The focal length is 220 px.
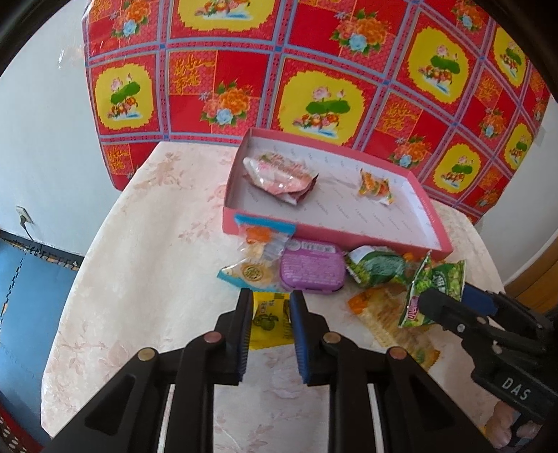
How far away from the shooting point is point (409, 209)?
0.988ft

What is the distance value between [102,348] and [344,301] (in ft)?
0.669

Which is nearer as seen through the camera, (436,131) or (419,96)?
(419,96)

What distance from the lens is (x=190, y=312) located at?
145 mm

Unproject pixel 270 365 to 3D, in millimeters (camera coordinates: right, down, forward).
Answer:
(-5, 99, 132)

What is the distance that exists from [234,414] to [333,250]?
157mm

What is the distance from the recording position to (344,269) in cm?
18.3

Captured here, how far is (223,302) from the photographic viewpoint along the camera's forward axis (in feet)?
0.514

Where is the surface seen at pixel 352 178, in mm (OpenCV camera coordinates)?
(110, -72, 310)

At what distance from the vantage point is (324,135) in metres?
0.299

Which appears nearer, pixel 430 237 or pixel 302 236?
pixel 302 236

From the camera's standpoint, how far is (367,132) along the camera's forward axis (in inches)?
11.39

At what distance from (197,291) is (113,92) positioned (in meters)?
0.320

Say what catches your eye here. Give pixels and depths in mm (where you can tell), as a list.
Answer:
- power socket [23, 213]
- table [153, 245]: 172 mm

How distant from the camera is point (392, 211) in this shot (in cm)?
28.3

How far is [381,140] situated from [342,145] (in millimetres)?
64

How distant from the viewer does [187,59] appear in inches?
7.89

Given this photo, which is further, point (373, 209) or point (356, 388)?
point (373, 209)
